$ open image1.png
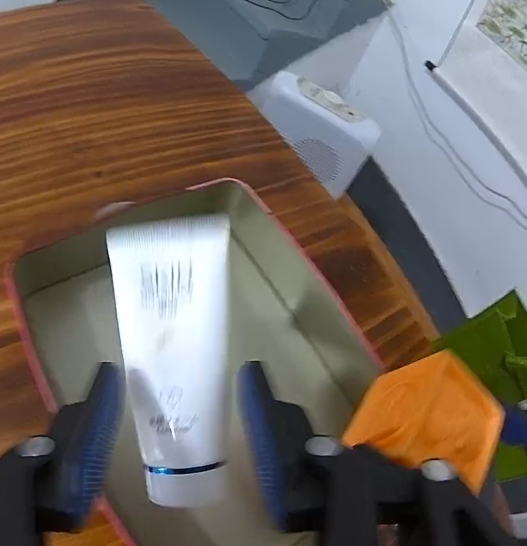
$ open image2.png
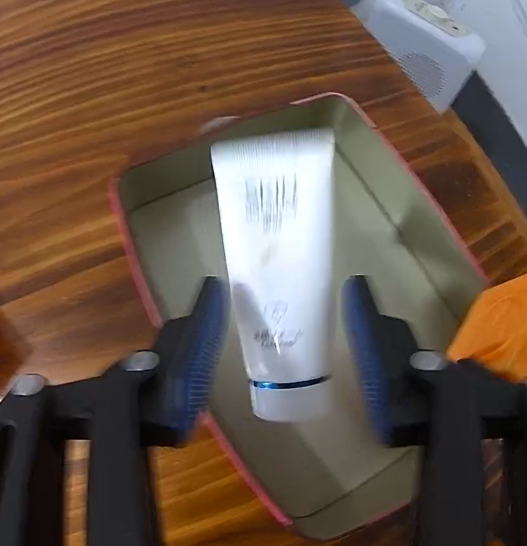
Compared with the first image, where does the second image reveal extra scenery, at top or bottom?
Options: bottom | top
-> bottom
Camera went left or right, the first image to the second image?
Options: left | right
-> left
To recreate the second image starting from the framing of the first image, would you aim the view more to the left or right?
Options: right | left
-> left
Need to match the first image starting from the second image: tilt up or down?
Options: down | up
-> up
